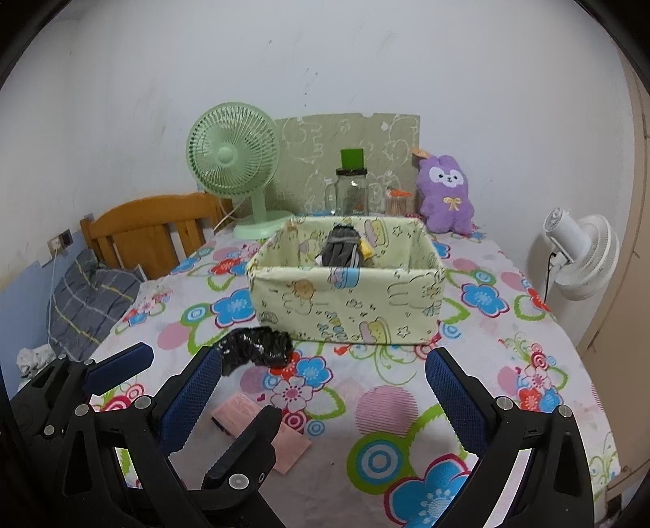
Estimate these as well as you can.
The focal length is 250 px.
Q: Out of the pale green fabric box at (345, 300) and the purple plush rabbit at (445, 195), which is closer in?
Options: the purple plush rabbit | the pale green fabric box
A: the pale green fabric box
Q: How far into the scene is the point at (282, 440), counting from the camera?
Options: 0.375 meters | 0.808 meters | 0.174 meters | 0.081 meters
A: 0.174 meters
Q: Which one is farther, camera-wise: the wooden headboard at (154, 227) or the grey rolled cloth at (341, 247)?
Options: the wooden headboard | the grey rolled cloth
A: the wooden headboard
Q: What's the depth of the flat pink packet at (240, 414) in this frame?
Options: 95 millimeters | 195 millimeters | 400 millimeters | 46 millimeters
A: 195 millimeters
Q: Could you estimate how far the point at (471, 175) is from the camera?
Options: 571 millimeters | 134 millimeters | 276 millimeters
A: 571 millimeters
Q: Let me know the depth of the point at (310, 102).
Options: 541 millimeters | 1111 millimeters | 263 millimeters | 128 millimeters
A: 541 millimeters
